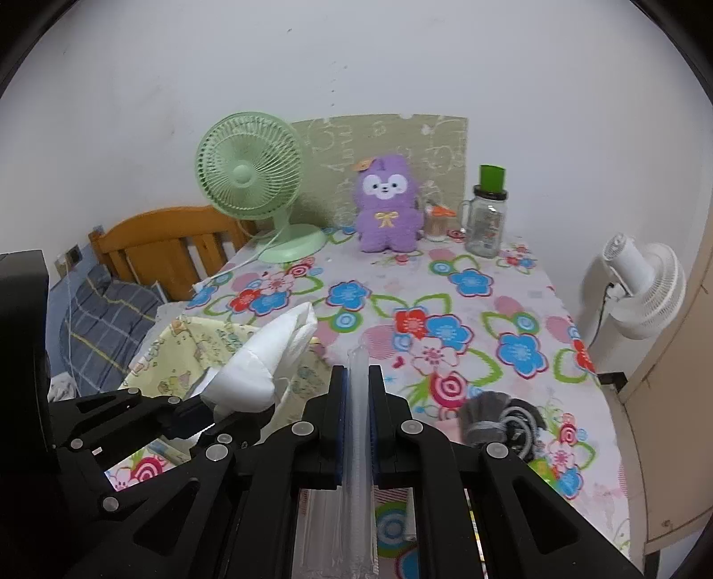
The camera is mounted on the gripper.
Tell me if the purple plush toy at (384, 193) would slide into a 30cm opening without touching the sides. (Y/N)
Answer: Y.
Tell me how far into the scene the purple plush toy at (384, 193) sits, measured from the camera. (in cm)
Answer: 52
